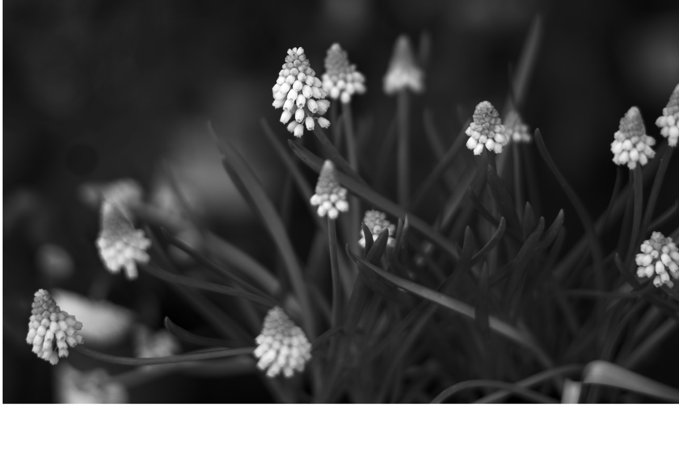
Give the true size of the drooping flower head at (300,94) along its longest axis. (Unit: cm) Digits only. Answer: 3.6
Tell me if the drooping flower head at (300,94) would slide into a 5 centimeters opening without touching the sides. (yes/no) Answer: yes
For this image, determine the depth of the curved stem at (163,359). (Unit: cm) Digits only. Answer: 46.2
Need depth of the narrow leaf at (270,223) from the camera. (Unit: cm) Digits only. Answer: 51.8
